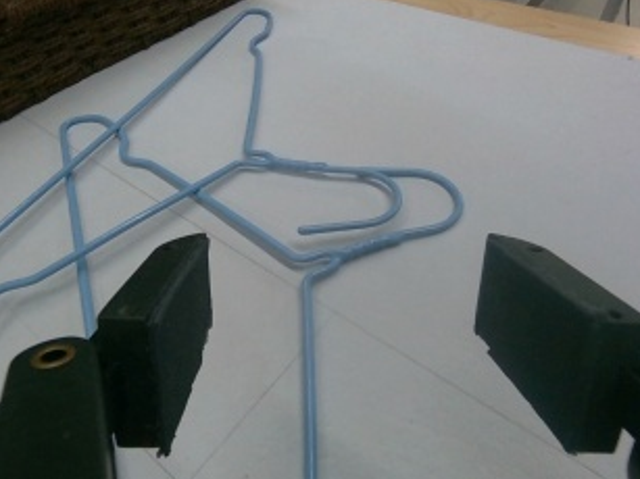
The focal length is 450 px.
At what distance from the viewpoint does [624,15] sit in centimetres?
162.8

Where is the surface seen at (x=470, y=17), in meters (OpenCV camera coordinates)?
(0.142, -0.211, 0.435)

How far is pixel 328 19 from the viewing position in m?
0.399

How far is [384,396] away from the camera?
0.585 ft

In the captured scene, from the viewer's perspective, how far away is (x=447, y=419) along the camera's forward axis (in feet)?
0.563

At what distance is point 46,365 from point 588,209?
254 millimetres

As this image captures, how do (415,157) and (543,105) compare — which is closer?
(415,157)

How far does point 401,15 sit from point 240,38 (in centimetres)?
14.1

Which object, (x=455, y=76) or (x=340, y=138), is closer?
(x=340, y=138)

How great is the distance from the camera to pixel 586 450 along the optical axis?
75 millimetres

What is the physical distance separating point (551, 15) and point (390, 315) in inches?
14.92

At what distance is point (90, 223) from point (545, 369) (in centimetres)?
24.0

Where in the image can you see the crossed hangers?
(280, 167)

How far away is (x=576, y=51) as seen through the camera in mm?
344

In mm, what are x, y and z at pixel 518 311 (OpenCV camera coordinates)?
(38, 14, 89)

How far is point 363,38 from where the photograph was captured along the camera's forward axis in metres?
0.373

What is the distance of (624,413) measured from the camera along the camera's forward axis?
72mm
